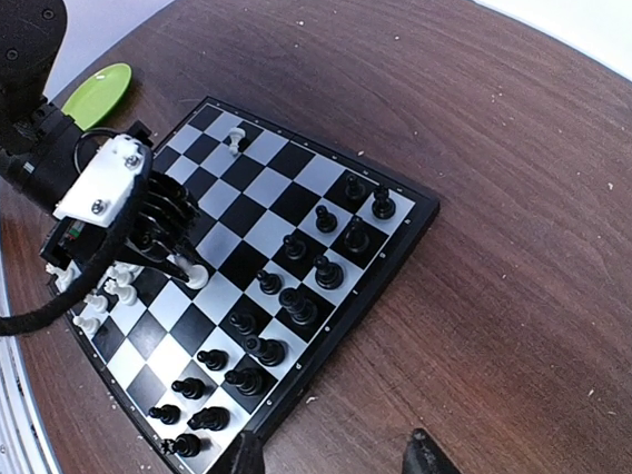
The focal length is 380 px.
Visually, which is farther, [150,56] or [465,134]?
[150,56]

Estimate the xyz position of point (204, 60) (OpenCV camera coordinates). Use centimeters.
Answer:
(-15.4, -24.1, 46.4)

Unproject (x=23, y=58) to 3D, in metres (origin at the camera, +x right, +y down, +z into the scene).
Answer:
(-0.121, -0.074, 0.112)

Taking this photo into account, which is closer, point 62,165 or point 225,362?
point 62,165

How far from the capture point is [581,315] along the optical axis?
0.219 meters

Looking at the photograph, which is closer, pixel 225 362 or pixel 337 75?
pixel 225 362

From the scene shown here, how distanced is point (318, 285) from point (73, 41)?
2.286ft

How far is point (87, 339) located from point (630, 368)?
441mm

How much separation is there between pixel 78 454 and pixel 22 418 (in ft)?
0.335

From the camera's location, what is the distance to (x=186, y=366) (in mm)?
258

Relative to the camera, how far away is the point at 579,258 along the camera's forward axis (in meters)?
0.237

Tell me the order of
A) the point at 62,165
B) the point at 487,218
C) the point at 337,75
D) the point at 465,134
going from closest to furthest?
the point at 62,165 → the point at 487,218 → the point at 465,134 → the point at 337,75

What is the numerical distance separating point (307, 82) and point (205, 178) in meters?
0.154

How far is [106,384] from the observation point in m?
0.268

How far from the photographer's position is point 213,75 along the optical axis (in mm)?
441

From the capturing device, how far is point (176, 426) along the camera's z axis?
0.238 metres

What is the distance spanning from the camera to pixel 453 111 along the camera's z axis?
1.063 feet

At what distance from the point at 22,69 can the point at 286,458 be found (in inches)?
10.55

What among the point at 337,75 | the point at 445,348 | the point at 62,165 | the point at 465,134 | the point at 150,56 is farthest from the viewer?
the point at 150,56

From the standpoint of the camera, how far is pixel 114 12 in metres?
0.573

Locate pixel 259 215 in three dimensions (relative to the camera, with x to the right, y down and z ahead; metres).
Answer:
(-0.045, -0.017, 0.301)

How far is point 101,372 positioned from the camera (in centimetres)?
27.3

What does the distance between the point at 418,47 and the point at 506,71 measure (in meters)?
0.102
